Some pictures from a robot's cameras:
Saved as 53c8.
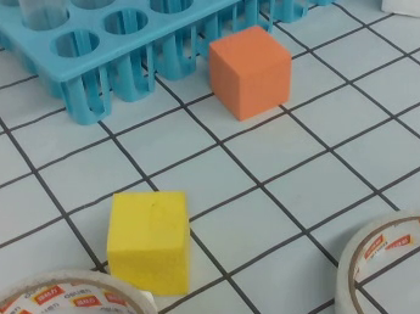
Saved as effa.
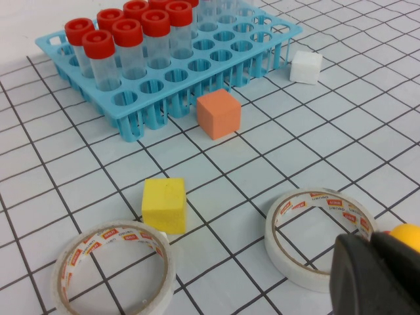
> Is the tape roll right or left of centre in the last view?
right
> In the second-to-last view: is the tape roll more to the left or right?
right
